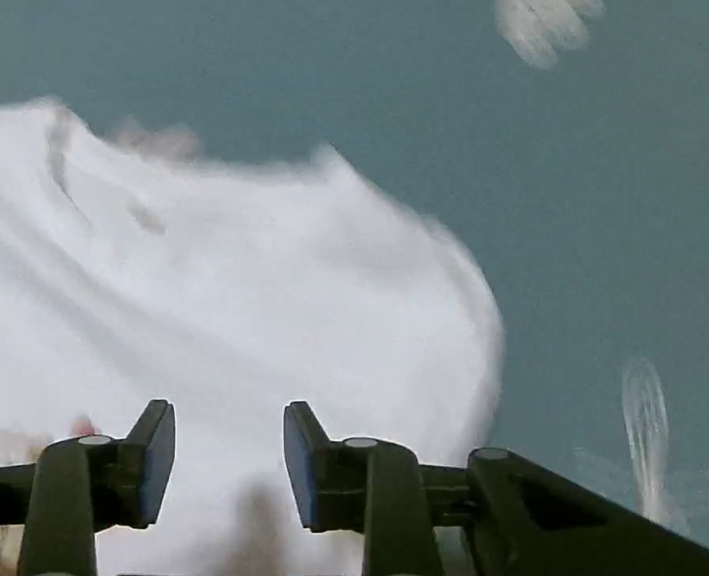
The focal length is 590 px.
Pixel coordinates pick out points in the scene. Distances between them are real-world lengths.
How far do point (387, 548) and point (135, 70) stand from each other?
1.100 ft

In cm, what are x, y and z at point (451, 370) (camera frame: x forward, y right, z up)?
(26.0, 4.4, -3.6)

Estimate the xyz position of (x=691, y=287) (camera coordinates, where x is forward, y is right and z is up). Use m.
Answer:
(0.289, 0.189, 0.000)

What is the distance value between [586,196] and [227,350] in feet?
0.68

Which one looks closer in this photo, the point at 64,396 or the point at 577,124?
the point at 64,396

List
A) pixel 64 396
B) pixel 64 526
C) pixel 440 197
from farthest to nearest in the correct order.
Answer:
1. pixel 440 197
2. pixel 64 396
3. pixel 64 526

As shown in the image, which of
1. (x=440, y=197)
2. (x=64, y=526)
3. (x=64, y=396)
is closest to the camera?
(x=64, y=526)

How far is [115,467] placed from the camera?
0.308 ft

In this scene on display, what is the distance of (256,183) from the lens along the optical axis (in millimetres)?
297

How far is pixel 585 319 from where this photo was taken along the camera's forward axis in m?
0.28

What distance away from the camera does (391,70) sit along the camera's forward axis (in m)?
0.33

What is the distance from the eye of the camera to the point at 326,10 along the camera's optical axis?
0.35 meters

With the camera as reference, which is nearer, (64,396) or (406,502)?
(406,502)

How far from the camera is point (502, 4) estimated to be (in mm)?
358

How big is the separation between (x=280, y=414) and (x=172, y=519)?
0.07m

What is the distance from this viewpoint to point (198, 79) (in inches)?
12.76

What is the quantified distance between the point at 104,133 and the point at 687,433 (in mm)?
356

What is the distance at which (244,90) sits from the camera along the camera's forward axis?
1.055ft

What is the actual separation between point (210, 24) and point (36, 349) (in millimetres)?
227

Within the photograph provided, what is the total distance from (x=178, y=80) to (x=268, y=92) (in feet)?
0.18

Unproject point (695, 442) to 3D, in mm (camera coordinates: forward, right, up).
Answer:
(258, 178, -76)

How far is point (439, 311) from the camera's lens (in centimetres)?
27.1
